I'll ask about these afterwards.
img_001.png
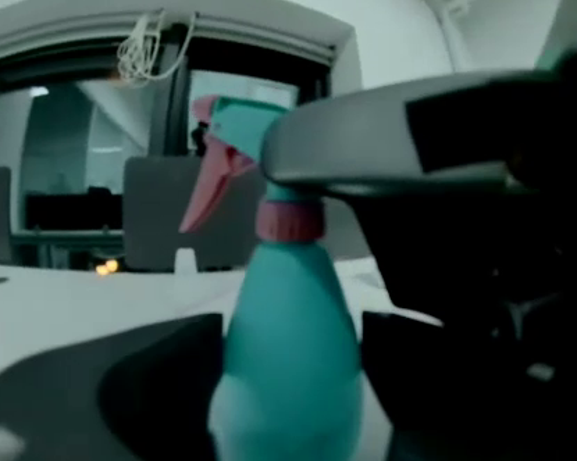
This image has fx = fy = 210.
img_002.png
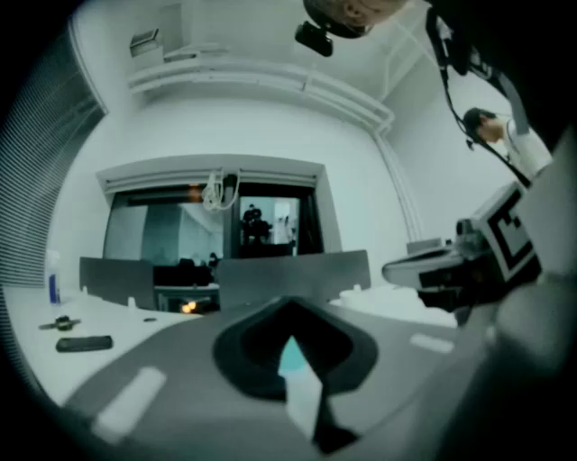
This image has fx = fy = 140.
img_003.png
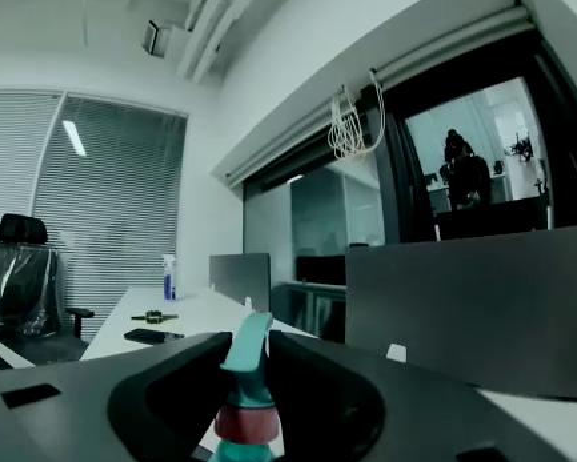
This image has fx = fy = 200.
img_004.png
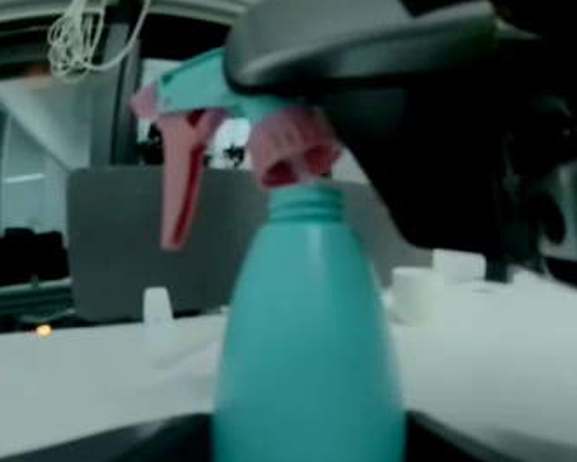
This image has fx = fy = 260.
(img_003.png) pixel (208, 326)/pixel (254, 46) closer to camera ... Pixel (208, 326).
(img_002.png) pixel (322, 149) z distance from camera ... 116.2cm.
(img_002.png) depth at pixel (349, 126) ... 152.7cm.
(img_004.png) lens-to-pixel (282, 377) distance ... 5.7cm.
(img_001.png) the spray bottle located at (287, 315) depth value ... 9.5cm.
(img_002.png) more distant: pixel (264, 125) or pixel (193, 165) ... Pixel (264, 125).
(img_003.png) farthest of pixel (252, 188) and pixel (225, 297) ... Pixel (252, 188).
